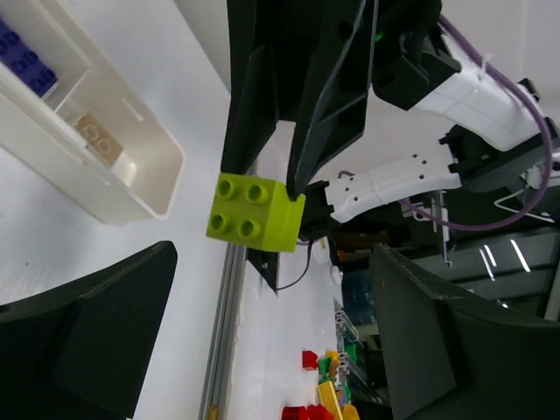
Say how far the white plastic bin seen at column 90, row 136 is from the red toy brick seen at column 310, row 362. 57.5 centimetres.
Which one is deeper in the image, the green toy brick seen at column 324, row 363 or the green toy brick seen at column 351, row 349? The green toy brick seen at column 351, row 349.
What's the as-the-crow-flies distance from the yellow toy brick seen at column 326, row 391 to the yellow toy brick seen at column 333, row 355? 11.7 centimetres.
